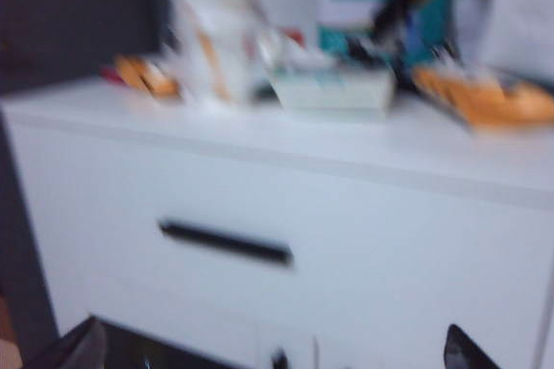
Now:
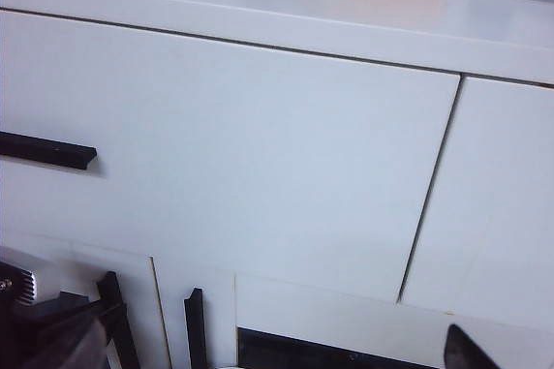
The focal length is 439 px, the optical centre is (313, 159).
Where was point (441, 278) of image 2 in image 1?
out of view
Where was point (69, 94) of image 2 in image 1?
[278, 211]
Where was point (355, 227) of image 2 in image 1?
[487, 323]
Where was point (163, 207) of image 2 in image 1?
[330, 297]
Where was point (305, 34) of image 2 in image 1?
[448, 175]
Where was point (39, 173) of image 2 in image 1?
[244, 266]
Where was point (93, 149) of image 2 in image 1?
[287, 250]
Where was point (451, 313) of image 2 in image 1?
out of view
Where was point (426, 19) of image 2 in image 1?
[538, 165]
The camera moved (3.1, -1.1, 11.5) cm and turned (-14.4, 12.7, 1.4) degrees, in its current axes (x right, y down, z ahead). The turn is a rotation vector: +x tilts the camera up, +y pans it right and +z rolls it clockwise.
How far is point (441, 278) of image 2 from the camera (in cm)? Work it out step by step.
Match in image 1: out of view, so can't triangulate
Estimated depth ≈ 31.0 cm
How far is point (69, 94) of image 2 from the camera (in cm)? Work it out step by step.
Match in image 1: (278, 211)
Lens distortion: small
With the camera's turn undone = (278, 211) rotated by (14.4, -12.7, -1.4) degrees = (176, 102)
Disparity in x = 176 - 69 = 107 px
Pixels from centre = 176 - 313 = -137 px
Depth = (focal length · move right - pixels from centre · move ahead) / disparity = (439 · 3.1 - (-137) · 11.5) / 107 = (1360.9 - (-1575.5)) / 107 = 2936.4 / 107 = 27.4 cm
